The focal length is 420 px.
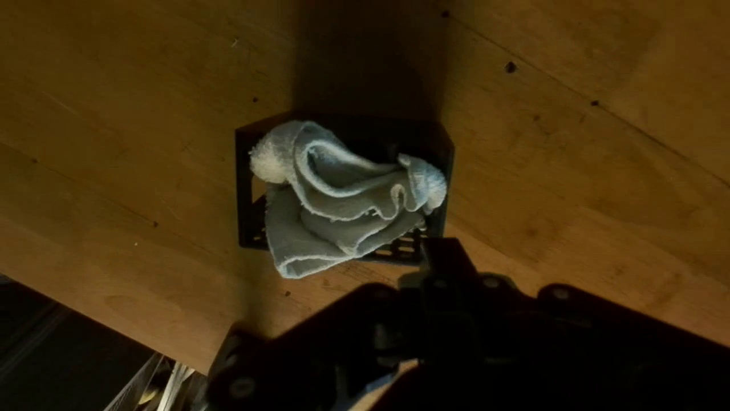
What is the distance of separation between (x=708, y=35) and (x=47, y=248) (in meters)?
0.653

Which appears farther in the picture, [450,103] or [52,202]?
[52,202]

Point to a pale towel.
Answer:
(341,205)

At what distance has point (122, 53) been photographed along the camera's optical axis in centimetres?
37.8

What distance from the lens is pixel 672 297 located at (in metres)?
0.399

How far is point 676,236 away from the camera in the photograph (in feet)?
1.243

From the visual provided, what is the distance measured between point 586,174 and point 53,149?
0.509 m

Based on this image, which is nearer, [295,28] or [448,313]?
[448,313]

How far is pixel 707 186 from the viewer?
36.1 cm

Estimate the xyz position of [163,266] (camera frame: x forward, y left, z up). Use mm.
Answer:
(450, 217, -63)

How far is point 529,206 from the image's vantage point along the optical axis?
0.385 metres

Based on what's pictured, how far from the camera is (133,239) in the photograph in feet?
1.455

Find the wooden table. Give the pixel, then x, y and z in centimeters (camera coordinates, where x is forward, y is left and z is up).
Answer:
(570, 189), at (37.5, -18.4, 1.7)

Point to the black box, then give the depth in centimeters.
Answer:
(244, 223), 27.7 centimeters

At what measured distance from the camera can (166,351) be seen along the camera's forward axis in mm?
489

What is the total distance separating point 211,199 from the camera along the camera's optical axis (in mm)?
418

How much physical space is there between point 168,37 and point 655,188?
44.7 centimetres

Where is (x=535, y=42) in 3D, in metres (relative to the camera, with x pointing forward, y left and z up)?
(0.338, -0.137, 0.133)

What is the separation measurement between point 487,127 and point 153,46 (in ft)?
0.997

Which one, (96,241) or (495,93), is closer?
(495,93)
